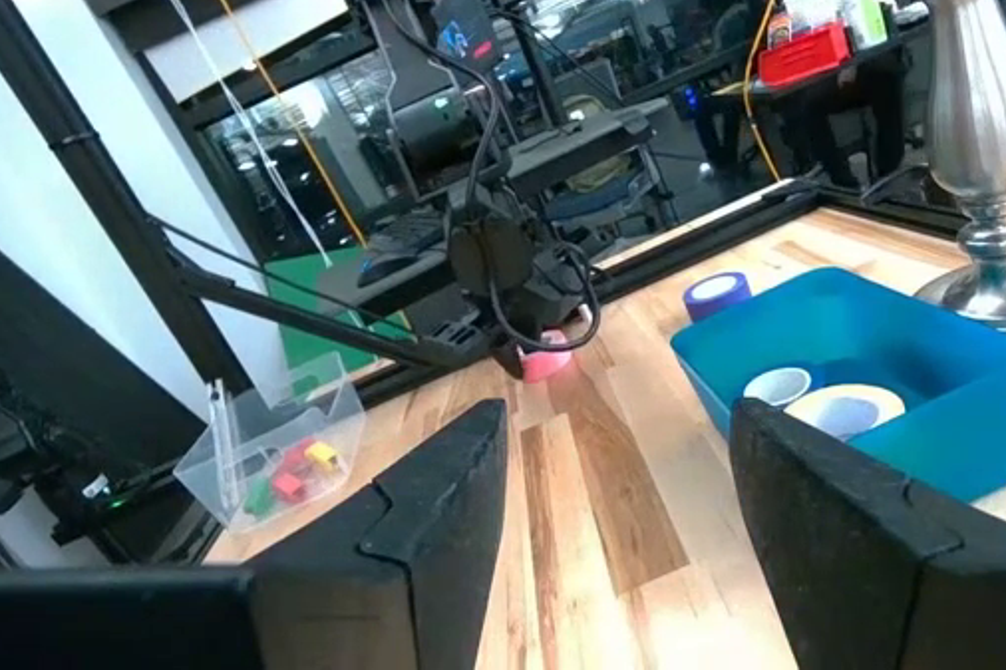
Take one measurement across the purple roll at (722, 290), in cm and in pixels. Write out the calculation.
Physical span ≈ 6.0 cm
Endpoints: (687, 306), (747, 280)
Apparent span = √((747 - 687)² + (306 - 280)²) = 65 px
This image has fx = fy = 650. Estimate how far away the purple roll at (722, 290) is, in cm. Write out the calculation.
Depth = focal length × physical span / apparent span = 650 × 6.0 / 65 = 60.0 cm
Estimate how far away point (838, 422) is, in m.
0.333
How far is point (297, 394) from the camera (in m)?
0.761
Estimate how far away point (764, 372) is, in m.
0.460
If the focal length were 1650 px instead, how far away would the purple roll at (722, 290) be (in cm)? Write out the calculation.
Depth = focal length × physical span / apparent span = 1650 × 6.0 / 65 = 152.3 cm
